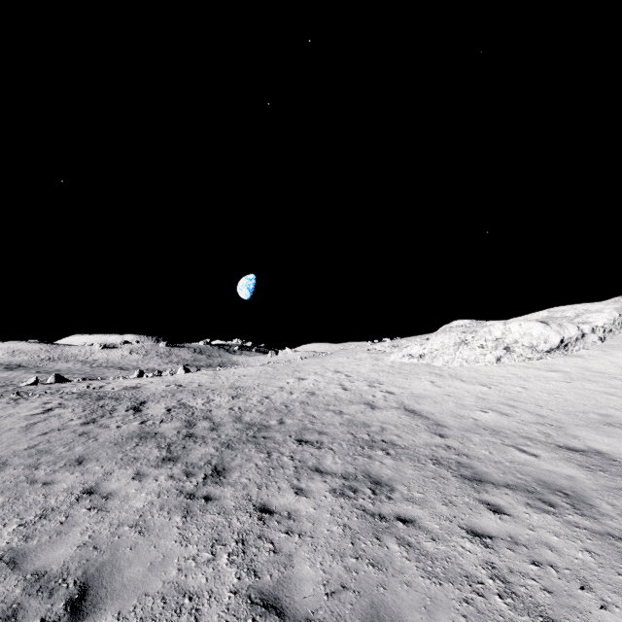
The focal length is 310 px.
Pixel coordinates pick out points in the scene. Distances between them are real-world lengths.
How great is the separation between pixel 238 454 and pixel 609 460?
34.3 ft

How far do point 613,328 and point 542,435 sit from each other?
1581 cm

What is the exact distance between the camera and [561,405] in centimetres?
1284

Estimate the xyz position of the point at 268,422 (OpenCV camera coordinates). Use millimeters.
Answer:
(-1737, 4573, 12781)

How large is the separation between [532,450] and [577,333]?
14235mm

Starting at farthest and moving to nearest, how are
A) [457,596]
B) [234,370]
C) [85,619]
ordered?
1. [234,370]
2. [457,596]
3. [85,619]

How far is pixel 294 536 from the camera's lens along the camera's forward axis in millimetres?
5586

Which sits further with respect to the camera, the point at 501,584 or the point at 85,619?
the point at 501,584

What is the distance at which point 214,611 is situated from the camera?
409 cm

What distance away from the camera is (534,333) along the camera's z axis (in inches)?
739

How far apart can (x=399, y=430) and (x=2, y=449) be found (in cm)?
1301

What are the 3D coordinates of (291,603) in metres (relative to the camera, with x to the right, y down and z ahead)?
(-0.27, 3.98, 4.23)

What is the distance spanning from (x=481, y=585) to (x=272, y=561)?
10.5 ft

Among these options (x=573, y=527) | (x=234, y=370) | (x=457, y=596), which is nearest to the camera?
(x=457, y=596)

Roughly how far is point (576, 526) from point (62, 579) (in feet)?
28.8

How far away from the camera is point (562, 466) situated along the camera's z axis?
8234 millimetres

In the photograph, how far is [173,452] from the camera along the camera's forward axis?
950 cm

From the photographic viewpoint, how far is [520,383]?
16.2m

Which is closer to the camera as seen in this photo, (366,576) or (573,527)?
(366,576)

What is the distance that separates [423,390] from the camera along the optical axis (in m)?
17.0

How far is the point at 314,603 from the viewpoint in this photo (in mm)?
4242

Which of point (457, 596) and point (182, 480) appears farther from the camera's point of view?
point (182, 480)

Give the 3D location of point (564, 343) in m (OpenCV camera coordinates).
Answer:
(15.34, 1.97, 18.84)
